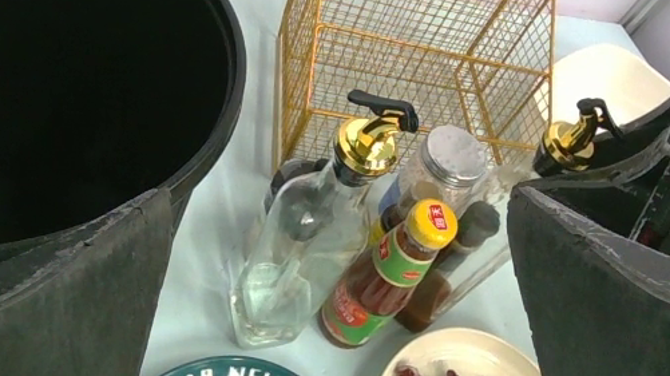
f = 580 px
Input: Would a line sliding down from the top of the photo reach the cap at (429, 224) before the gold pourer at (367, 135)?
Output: no
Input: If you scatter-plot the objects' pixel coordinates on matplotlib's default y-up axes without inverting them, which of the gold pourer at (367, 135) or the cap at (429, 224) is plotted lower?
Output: the gold pourer
